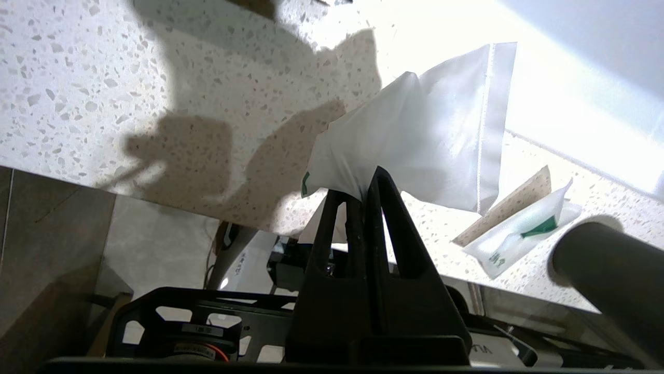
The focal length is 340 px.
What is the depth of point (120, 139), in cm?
19.7
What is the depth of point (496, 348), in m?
0.45
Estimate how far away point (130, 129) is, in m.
0.20
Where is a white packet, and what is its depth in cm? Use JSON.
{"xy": [503, 244], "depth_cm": 26.6}
